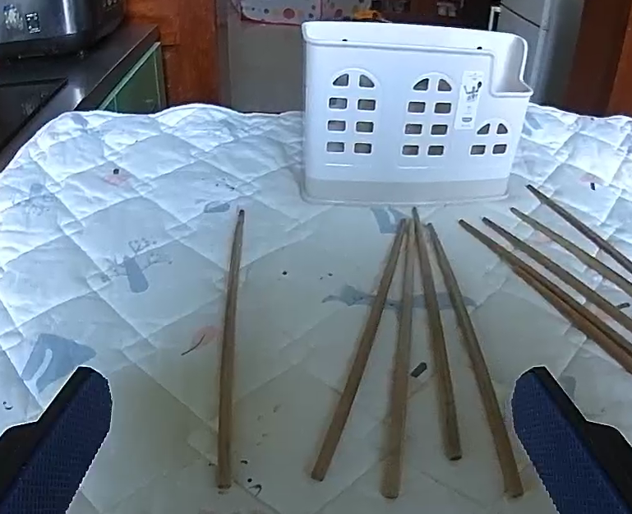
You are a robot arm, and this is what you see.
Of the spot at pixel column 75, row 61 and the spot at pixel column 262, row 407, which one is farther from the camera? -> The spot at pixel column 75, row 61.
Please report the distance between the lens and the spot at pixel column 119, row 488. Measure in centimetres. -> It's roughly 22.8 centimeters from the lens.
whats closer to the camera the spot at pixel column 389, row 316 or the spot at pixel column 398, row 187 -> The spot at pixel column 389, row 316 is nearer the lens.
